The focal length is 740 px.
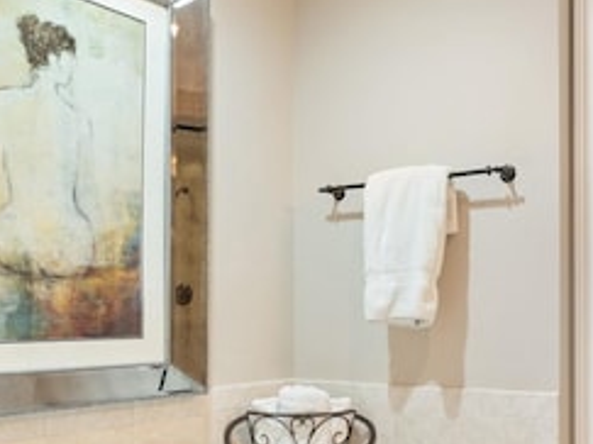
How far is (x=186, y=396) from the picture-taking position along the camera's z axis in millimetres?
2175

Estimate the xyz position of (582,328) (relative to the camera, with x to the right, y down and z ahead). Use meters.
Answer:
(0.78, 0.29, 1.91)

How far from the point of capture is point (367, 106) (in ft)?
7.90

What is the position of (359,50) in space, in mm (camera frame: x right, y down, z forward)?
(217, -538, 2454)

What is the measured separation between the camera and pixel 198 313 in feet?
7.26

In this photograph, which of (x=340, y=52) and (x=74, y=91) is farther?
(x=340, y=52)

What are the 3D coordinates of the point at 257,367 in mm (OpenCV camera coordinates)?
(-113, 462, 2391)

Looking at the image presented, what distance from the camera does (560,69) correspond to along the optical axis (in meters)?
1.98

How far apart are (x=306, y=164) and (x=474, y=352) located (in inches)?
34.5

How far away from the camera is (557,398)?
187cm

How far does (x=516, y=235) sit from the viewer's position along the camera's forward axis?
2.00 metres

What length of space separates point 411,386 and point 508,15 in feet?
3.63

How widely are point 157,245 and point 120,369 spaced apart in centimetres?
34

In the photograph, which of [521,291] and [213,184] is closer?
[521,291]

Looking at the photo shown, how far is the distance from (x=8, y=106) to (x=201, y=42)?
0.60 m

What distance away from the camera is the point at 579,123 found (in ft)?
6.47

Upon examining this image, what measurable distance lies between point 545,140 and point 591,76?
0.22 meters

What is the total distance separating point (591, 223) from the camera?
6.29 ft

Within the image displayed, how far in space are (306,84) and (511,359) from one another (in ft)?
3.82

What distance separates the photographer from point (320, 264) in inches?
97.7
